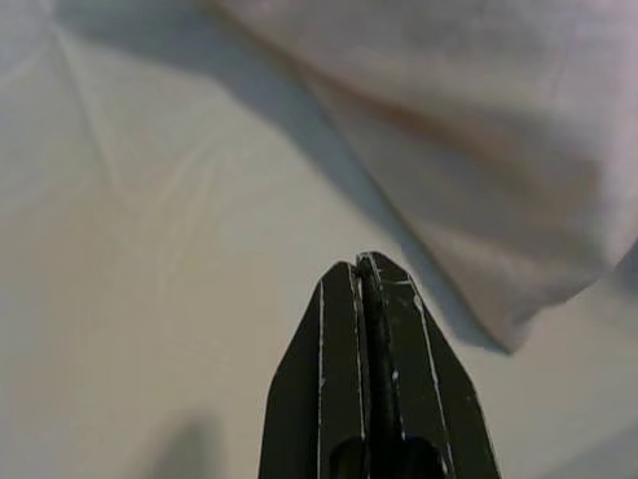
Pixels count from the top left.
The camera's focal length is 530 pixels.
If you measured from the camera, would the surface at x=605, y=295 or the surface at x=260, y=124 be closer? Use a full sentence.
Looking at the surface at x=605, y=295 and the surface at x=260, y=124, the camera sits closer to the surface at x=605, y=295.
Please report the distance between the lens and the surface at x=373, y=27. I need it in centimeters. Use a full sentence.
From the viewpoint of this photo, the surface at x=373, y=27 is 21.3 centimeters away.
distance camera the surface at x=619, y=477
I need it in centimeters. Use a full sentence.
From the viewpoint of this photo, the surface at x=619, y=477 is 19.7 centimeters away.
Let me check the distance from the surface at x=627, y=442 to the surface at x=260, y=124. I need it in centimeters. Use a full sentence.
The surface at x=627, y=442 and the surface at x=260, y=124 are 22.6 centimeters apart.
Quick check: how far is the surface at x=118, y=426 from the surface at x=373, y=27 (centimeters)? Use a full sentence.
The Euclidean distance from the surface at x=118, y=426 to the surface at x=373, y=27 measures 19.2 centimeters.
